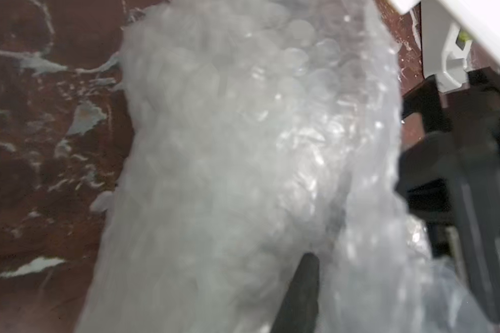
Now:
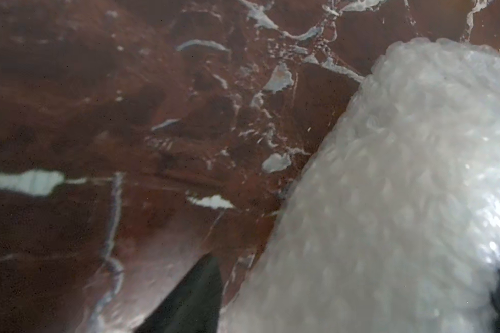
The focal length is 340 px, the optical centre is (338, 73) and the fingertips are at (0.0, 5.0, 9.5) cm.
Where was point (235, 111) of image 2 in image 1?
[35, 169]
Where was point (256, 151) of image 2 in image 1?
[77, 197]
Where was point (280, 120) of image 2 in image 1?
[100, 158]
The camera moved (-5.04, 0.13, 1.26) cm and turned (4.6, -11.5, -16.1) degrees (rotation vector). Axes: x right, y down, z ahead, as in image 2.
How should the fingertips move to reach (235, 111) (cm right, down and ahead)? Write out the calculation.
Same point in image 1: (35, 169)
Lens distortion: small
Without the rotation = (35, 169) rotated by (-4.6, 11.5, 16.1) degrees = (121, 114)
Shift in x = 121 - 235 = -114 px
Pixels from centre = 121 - 338 = -217 px
Depth = (focal length * move right - pixels from centre * move ahead) / shift = (340 * (-5.04) - (-217) * 1.26) / (-114) = (-1713.6 - (-273.42)) / (-114) = -1440.18 / (-114) = 12.6 cm
Right of the camera = (x - centre x) * depth / focal length = (235 - 338) * 12.6 / 340 = -3.8 cm
Down from the camera = (y - centre y) * depth / focal length = (111 - 73) * 12.6 / 340 = 1.4 cm
Offset = (right, down, depth) - fingertips = (-3.8, 1.4, 12.6) - (0.0, 5.0, 9.5) = (-3.8, -3.6, 3.1) cm
Between the fingers? no
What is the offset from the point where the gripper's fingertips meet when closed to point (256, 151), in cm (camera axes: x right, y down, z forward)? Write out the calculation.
Same point in image 1: (77, 197)
Lens distortion: small
Without the rotation = (77, 197) rotated by (-4.6, 11.5, 16.1) degrees = (143, 149)
Shift in x = 143 - 256 = -113 px
Pixels from centre = 143 - 338 = -195 px
Depth = (focal length * move right - pixels from centre * move ahead) / shift = (340 * (-5.04) - (-195) * 1.26) / (-113) = (-1713.6 - (-245.7)) / (-113) = -1467.9 / (-113) = 13.0 cm
Right of the camera ~ -3.1 cm
Down from the camera ~ 2.8 cm
Offset = (right, down, depth) - fingertips = (-3.1, 2.8, 13.0) - (0.0, 5.0, 9.5) = (-3.1, -2.2, 3.5) cm
Between the fingers? no
